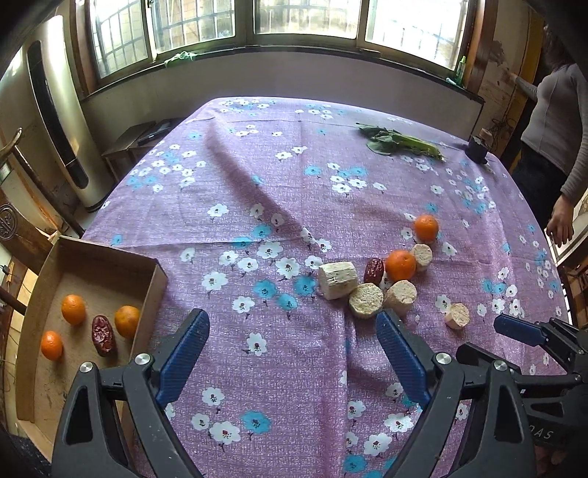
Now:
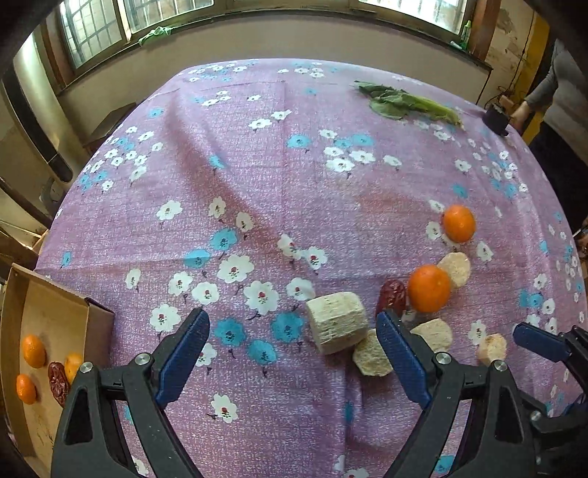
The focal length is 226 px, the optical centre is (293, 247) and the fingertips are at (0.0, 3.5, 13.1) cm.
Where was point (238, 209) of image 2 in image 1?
[274, 211]
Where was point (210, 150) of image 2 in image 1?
[251, 171]
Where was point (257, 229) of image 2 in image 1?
[286, 224]
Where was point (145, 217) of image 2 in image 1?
[197, 213]
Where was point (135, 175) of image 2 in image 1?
[185, 183]
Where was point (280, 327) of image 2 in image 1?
[300, 286]
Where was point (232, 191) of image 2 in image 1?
[270, 199]
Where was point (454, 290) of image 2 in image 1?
[420, 270]
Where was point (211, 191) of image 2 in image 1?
[253, 199]
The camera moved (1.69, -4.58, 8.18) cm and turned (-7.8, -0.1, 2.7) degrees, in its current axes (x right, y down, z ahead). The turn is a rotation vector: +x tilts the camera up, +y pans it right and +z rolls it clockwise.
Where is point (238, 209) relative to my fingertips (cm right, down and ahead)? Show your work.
In image 1: (274, 211)
Lens distortion: small
With the camera's turn undone = (274, 211) rotated by (7.8, 0.1, -2.7) degrees = (271, 180)
Disparity in x = 271 - 238 = 33 px
Pixels from centre = 271 - 293 = -22 px
Depth = (focal length * move right - pixels from centre * move ahead) / disparity = (226 * 1.69 - (-22) * 8.18) / 33 = (381.94 - (-179.96)) / 33 = 561.9 / 33 = 17.0 cm
Right of the camera ≈ -4.2 cm
Down from the camera ≈ -3.0 cm
From the fingertips = (right, down, depth) - fingertips = (-4.2, -3.0, 17.0) - (0.0, 3.5, 13.1) = (-4.2, -6.5, 3.9) cm
Would the fingertips close on that exact spot? no
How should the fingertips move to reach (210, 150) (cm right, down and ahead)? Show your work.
In image 1: (251, 171)
Lens distortion: too large to triangulate
Estimated depth ≈ 18.8 cm
Right of the camera ≈ -7.8 cm
Down from the camera ≈ -9.2 cm
From the fingertips = (right, down, depth) - fingertips = (-7.8, -9.2, 18.8) - (0.0, 3.5, 13.1) = (-7.8, -12.7, 5.7) cm
Would the fingertips close on that exact spot? no
